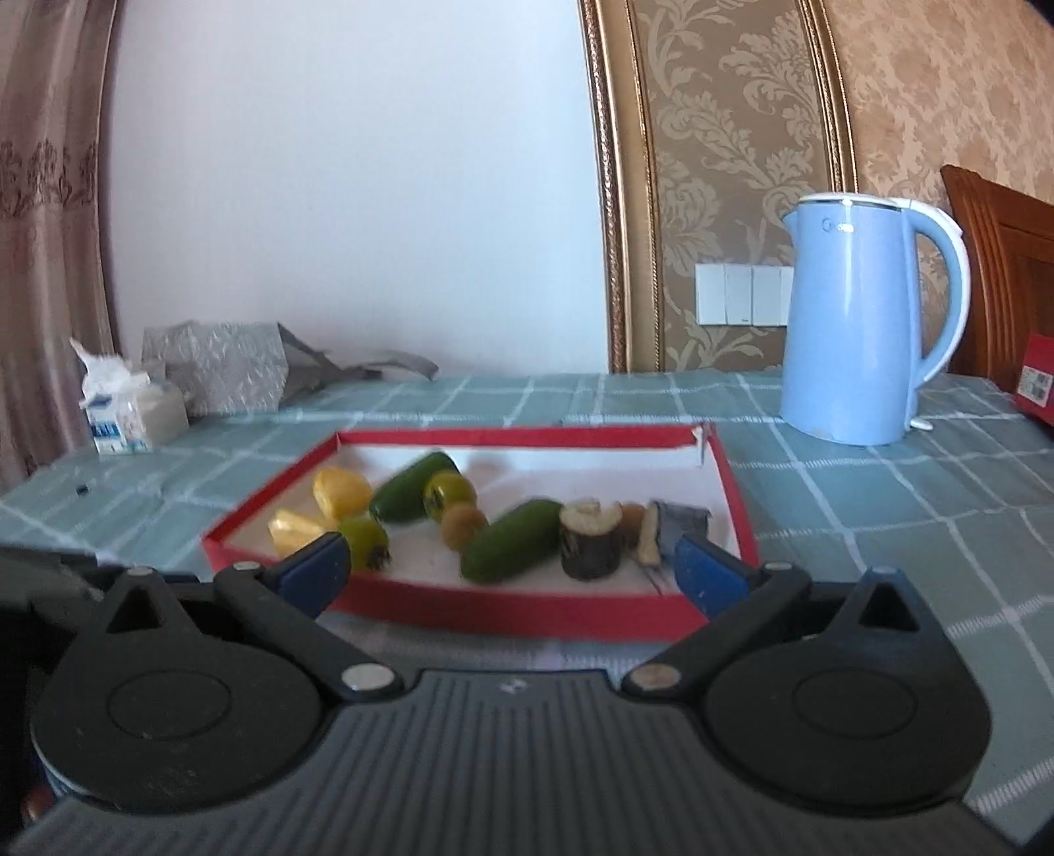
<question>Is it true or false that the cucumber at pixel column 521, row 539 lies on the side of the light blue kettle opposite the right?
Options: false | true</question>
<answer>true</answer>
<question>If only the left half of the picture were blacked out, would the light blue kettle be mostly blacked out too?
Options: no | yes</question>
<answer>no</answer>
